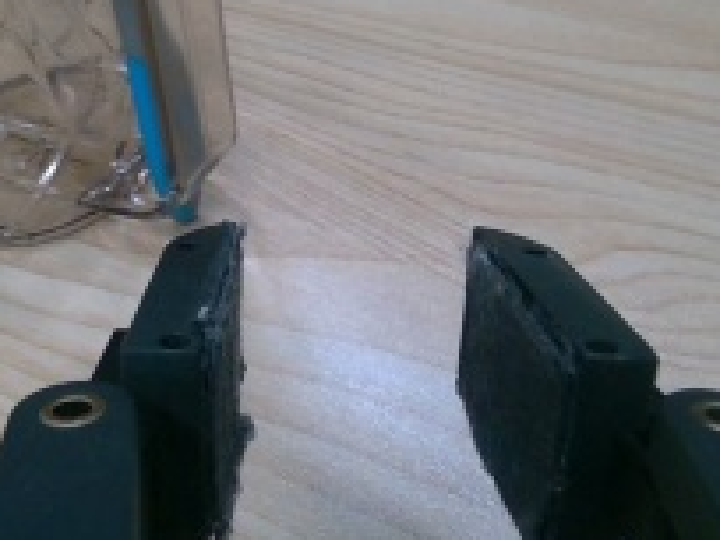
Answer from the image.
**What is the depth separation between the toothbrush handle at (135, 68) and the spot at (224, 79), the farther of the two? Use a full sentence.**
The extra depth of the spot at (224, 79) over the toothbrush handle at (135, 68) is 0.023 m.

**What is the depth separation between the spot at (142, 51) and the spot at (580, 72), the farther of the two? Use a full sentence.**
The extra depth of the spot at (580, 72) over the spot at (142, 51) is 0.078 m.

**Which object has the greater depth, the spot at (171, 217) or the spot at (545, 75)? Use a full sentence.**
Comparing the spot at (171, 217) with the spot at (545, 75), the object at greater depth is the spot at (545, 75).

